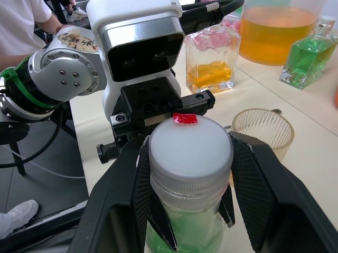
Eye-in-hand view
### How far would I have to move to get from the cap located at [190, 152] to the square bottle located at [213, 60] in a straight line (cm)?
Just about 36.3 centimetres.

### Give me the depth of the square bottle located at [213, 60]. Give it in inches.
About 16.2 inches from the camera.

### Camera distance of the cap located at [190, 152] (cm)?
The camera is 8.7 centimetres from the cap located at [190, 152].

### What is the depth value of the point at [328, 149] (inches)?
The camera is 13.0 inches from the point at [328, 149].

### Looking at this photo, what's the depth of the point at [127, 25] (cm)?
9.6 centimetres or so.

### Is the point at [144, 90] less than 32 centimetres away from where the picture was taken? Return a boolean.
true

